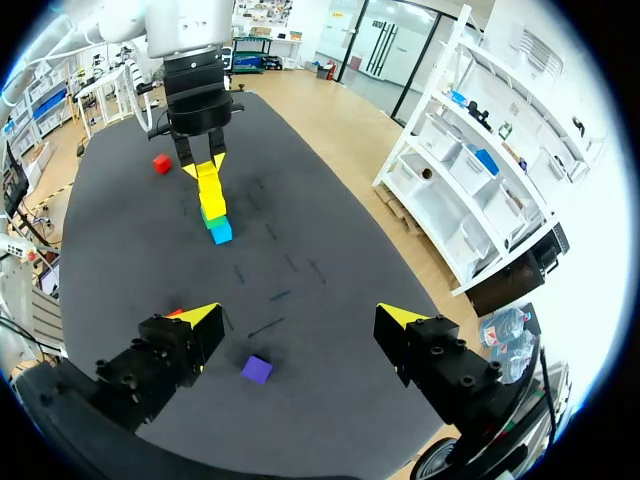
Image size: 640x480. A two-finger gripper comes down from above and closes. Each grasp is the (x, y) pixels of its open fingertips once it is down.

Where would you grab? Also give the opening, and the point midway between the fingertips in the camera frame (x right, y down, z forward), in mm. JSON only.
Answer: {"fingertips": [[153, 166], [174, 169]], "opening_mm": 66, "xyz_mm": [-326, -149, 381]}

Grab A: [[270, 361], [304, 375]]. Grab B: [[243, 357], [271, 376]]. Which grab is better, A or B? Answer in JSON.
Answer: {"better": "B", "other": "finger_hits_object"}

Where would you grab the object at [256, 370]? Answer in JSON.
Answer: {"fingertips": [[239, 360], [274, 377]]}

